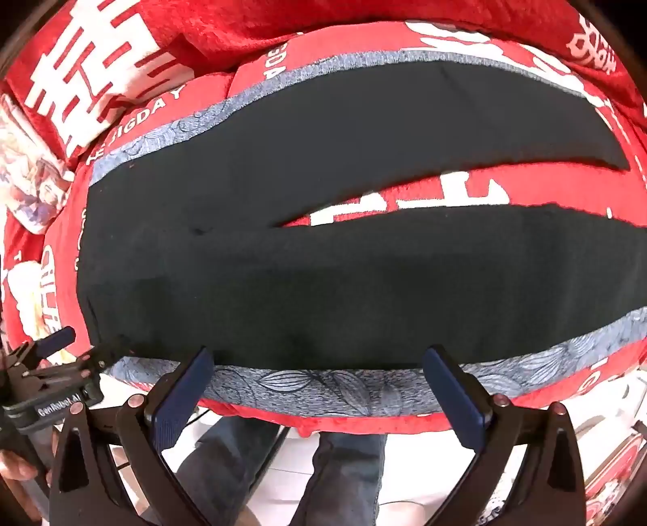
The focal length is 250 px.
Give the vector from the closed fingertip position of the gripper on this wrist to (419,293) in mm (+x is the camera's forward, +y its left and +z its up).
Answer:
(40, -73, 24)

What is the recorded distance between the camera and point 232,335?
205mm

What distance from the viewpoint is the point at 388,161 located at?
0.181 meters

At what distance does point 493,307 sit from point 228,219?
0.778ft

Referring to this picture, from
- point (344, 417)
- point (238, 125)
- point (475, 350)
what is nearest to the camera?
point (475, 350)

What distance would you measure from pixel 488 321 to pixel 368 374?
0.336 ft

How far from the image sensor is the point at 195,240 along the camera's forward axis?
223 mm

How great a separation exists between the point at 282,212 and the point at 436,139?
5.85 inches

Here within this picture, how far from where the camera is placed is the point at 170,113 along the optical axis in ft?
0.907

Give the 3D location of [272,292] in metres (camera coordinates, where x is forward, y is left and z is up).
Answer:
(0.197, 0.036, -0.013)

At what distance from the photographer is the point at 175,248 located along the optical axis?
9.02 inches

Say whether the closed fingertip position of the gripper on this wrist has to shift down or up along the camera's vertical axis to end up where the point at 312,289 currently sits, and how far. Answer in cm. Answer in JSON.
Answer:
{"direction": "up", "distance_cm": 2.6}

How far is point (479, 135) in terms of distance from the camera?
0.161 m

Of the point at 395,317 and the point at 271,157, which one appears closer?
the point at 395,317

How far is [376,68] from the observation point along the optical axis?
0.189 m

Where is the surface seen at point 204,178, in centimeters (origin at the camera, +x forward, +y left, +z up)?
(22.9, 12.0, 10.3)

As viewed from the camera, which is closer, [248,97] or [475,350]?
[475,350]

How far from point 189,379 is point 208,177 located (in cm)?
21.2

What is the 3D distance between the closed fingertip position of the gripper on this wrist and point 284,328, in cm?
7.1

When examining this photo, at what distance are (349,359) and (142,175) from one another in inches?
12.87

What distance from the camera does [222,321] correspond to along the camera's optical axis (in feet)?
0.681

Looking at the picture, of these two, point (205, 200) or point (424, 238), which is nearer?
point (424, 238)

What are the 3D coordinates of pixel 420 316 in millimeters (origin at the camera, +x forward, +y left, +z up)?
(169, -75, -29)

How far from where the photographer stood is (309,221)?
0.197 m

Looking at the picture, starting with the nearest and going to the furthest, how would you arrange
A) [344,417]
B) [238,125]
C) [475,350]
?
[475,350]
[344,417]
[238,125]

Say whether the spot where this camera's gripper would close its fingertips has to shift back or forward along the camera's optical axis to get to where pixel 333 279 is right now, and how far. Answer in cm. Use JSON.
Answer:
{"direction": "forward", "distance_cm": 5.6}

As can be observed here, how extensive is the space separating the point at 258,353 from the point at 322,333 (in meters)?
0.061
